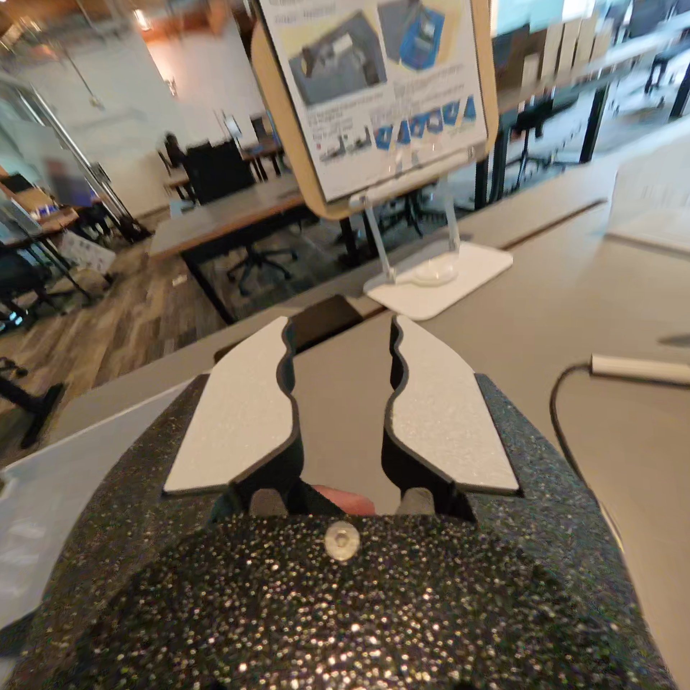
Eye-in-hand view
(1) distance camera the surface at (186, 8)
In cm, please. A rough figure will do. Number only.
Solution: 457
(2) From the camera's viewpoint, is the surface at (50, 449) closer in than the surface at (226, 162)? Write 1 for yes and 0 for no.
Solution: 1
(3) Which is closest to the camera between the surface at (682, 595) and the surface at (119, 431)?
Solution: surface at (682, 595)
(4) How far back from the lens is the surface at (672, 565) (cm)? A rough figure will do. Number only.
Solution: 19
